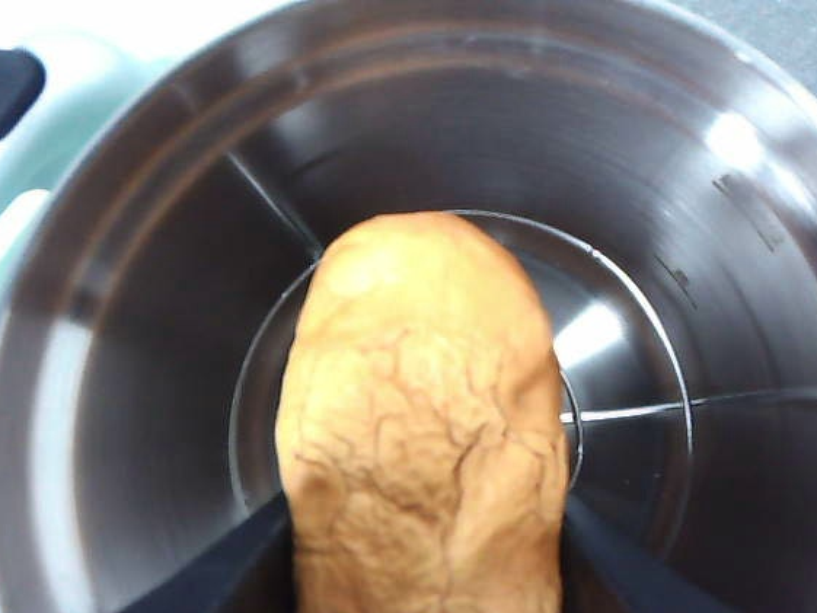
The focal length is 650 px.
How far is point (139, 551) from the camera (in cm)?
13.0
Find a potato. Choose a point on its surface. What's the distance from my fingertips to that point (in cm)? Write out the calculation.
Where the fingertips would meet: pixel (424, 505), depth ~ 12.3 cm
Potato: pixel (418, 433), depth ~ 9.0 cm
Ahead = object depth - fingertip depth = 9.0 - 12.3 = -3.3 cm
Right of the fingertips ~ -0.1 cm
Down from the fingertips ~ -1.8 cm
Total distance = sqrt(ahead**2 + right**2 + down**2) = sqrt((-3.3)**2 + (-0.1)**2 + (-1.8)**2) = 3.8 cm
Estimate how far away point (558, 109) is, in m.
0.130
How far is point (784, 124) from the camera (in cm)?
10.5
